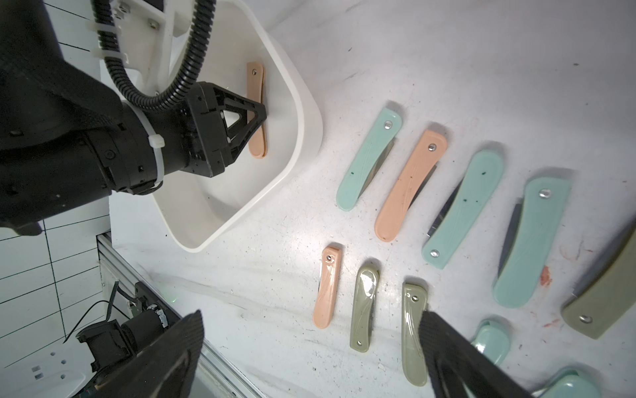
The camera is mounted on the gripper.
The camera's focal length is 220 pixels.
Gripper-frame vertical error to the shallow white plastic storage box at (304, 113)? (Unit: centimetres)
6.6 centimetres up
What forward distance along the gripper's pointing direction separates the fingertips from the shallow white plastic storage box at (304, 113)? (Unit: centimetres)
12.1 centimetres
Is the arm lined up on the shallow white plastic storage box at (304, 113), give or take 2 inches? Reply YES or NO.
NO
